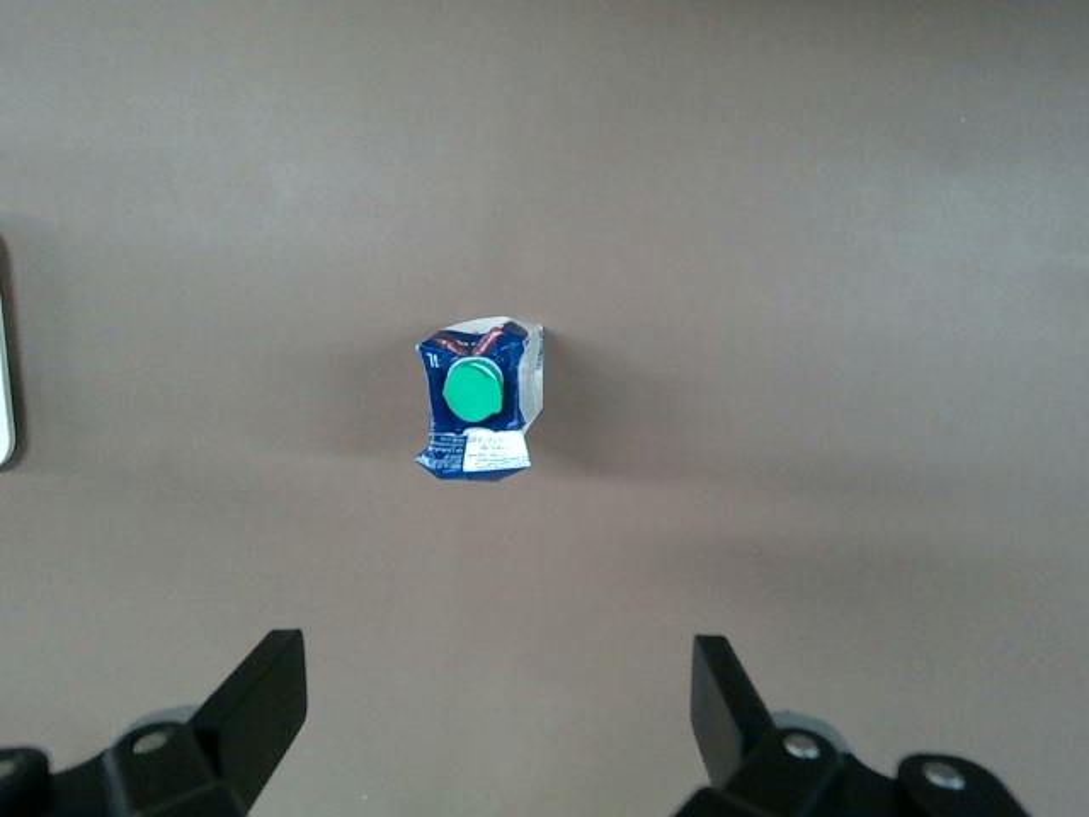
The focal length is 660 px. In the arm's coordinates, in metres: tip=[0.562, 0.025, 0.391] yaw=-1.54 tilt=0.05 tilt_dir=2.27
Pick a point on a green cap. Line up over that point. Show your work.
Green cap: at (473, 378)
Where the gripper would land: (551, 412)
Offset right in the image: about -0.035 m
Offset up in the image: about 0.049 m
Image right, in the arm's axes = (cos(yaw), sin(yaw)) = (cos(-1.54), sin(-1.54)) = (0.031, -1.000)
Image up, in the arm's axes = (-sin(yaw), cos(yaw)) = (1.000, 0.031)
Move = offset right * image right + offset up * image up = -0.035 * (0.031, -1.000) + 0.049 * (1.000, 0.031) = (0.048, 0.037) m
Goal = tip + move = (0.562, 0.025) + (0.048, 0.037) = (0.610, 0.062) m
Distance to move = sqrt(0.048^2 + 0.037^2) = 0.061 m
Lined up already (within 0.02 m)? 0.061 >= 0.02, so no
